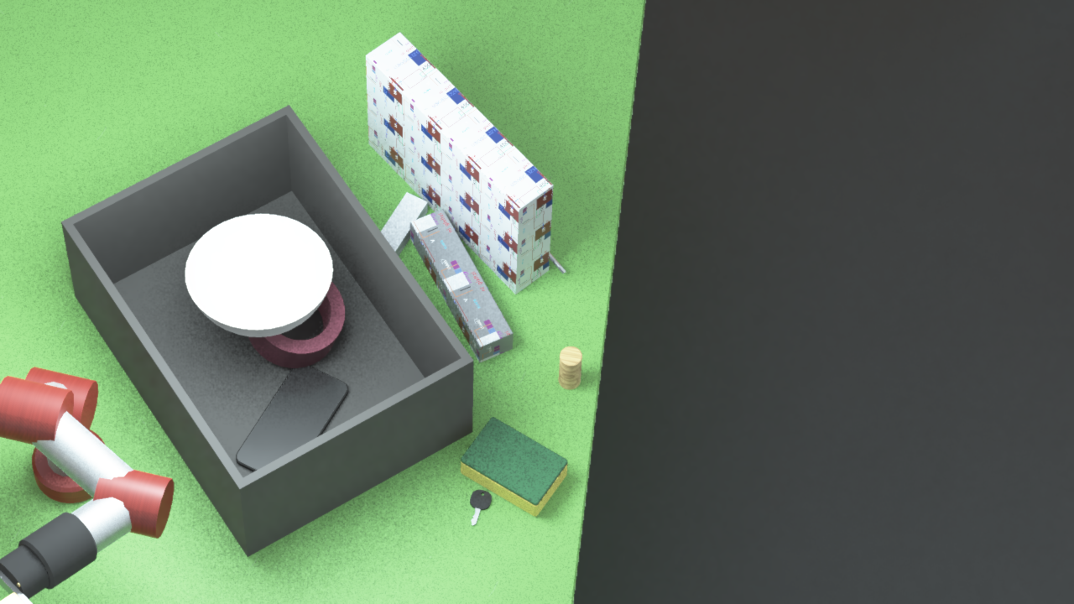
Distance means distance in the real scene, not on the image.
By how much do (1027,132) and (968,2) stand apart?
0.784 feet

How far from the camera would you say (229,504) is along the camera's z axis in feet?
12.30

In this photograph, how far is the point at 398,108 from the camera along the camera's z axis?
12.897ft

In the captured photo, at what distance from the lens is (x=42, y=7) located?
4172 millimetres

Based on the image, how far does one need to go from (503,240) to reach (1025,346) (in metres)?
1.06

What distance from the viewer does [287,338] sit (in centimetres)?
387.0

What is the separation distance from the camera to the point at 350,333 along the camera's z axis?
394.7 cm

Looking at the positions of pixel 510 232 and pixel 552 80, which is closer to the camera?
pixel 510 232

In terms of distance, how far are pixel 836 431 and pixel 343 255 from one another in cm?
92.8

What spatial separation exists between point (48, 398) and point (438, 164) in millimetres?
600

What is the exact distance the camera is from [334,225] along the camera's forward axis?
12.950ft

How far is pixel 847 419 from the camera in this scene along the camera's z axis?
4.62 m

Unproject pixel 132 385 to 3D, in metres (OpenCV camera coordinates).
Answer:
(-0.468, 0.097, 3.909)

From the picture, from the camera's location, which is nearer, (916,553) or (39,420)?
(39,420)

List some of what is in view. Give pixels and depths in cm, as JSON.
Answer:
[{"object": "box", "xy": [459, 163], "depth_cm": 387.9}, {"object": "block", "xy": [403, 221], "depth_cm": 400.4}]

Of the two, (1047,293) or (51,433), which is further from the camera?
(1047,293)

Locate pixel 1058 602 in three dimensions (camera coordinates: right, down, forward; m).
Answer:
(0.694, 0.400, 4.489)

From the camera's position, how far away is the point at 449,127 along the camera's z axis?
3.87 meters
